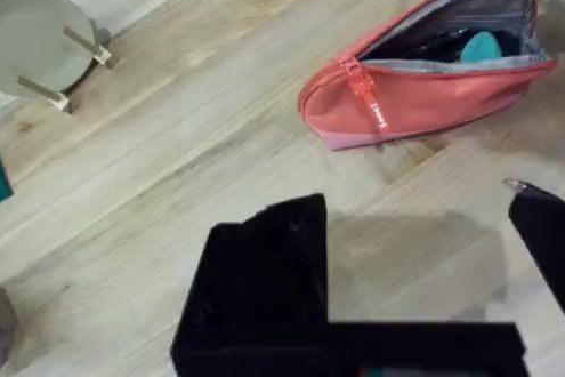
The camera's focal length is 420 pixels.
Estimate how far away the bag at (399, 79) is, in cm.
38.8
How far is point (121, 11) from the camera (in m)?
0.49
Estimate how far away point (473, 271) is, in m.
0.40
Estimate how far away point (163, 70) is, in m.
0.47
